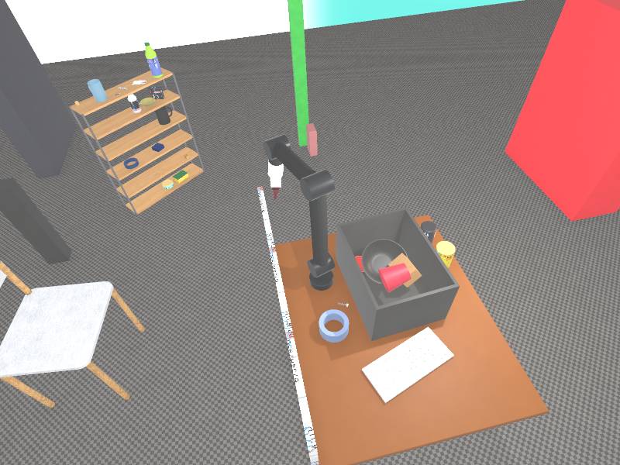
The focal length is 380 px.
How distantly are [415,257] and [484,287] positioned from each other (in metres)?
1.00

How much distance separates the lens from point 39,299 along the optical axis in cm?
182.2

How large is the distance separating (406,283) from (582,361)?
127.3cm

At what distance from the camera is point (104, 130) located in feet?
7.89

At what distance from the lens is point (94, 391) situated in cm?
197.5

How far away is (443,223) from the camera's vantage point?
8.713ft

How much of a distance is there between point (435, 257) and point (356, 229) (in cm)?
32.8

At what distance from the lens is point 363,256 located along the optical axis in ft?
5.03

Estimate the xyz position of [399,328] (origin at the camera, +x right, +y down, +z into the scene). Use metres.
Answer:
(0.326, 0.352, 1.383)

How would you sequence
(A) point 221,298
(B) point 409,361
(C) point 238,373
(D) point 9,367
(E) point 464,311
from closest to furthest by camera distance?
(B) point 409,361
(E) point 464,311
(D) point 9,367
(C) point 238,373
(A) point 221,298

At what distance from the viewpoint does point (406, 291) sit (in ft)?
4.99

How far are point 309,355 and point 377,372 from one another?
0.797 feet

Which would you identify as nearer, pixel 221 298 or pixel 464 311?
pixel 464 311

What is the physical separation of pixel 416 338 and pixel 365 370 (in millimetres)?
225

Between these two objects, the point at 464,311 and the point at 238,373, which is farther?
the point at 238,373

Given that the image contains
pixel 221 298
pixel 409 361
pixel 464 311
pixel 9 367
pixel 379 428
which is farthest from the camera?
pixel 221 298

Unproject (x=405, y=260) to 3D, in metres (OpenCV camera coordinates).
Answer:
(0.364, 0.108, 1.445)

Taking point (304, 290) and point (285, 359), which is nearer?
point (304, 290)

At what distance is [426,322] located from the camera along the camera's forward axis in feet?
4.63

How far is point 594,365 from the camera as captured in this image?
1.95 metres

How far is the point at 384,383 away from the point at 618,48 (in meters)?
2.23

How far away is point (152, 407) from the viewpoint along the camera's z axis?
75.18 inches

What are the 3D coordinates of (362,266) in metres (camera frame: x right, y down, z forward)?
(0.207, 0.134, 1.503)
